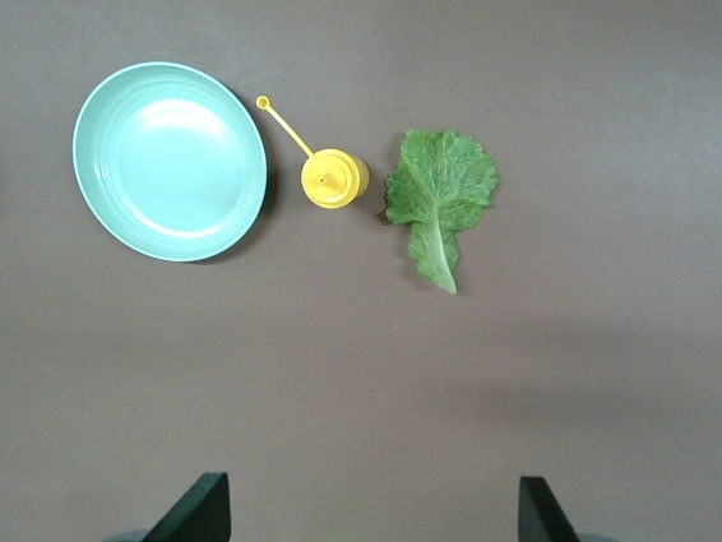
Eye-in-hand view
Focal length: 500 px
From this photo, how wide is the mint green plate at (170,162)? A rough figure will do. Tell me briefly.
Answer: That'd be about 196 millimetres.
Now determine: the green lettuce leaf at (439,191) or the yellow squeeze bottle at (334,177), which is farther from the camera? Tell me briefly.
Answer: I'd go with the green lettuce leaf.
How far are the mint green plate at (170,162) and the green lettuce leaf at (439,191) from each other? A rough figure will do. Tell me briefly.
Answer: Somewhere around 290 millimetres.
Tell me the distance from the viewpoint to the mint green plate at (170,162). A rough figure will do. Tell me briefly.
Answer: It's about 526 millimetres away.
